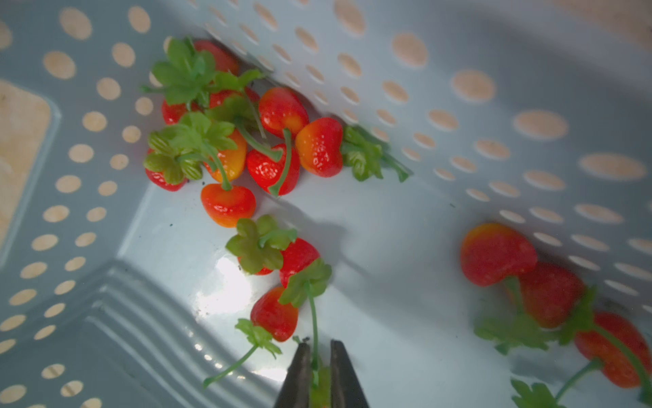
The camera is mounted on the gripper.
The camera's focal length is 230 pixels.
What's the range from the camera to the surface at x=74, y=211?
Roughly 11 cm.
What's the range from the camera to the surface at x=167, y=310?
Roughly 14 cm.
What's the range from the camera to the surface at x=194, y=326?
Roughly 14 cm.
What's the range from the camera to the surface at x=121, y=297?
Roughly 14 cm.
